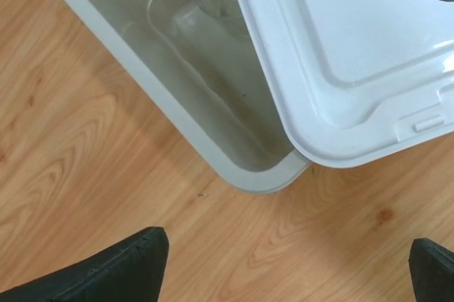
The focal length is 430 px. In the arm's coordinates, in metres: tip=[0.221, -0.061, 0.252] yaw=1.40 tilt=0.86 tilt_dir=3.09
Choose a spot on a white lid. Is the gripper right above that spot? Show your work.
White lid: pixel (397, 65)
Spot straight below the gripper: (326, 203)
Gap right in the picture ≈ 0.045 m
Gap up in the picture ≈ 0.081 m
Picture right, in the arm's axes = (cos(yaw), sin(yaw)) = (cos(1.40), sin(1.40)) = (0.170, 0.985)
Picture up, in the arm's axes = (-sin(yaw), cos(yaw)) = (-0.985, 0.170)
Move = gap right · picture right + gap up · picture up = 0.045 · (0.170, 0.985) + 0.081 · (-0.985, 0.170) = (-0.072, 0.058) m
Goal = tip + move = (0.221, -0.061) + (-0.072, 0.058) = (0.149, -0.003) m
Distance to move = √((-0.072)² + 0.058²) = 0.092 m
Lined up (within 0.02 m)? 0.092 ≥ 0.02, so no
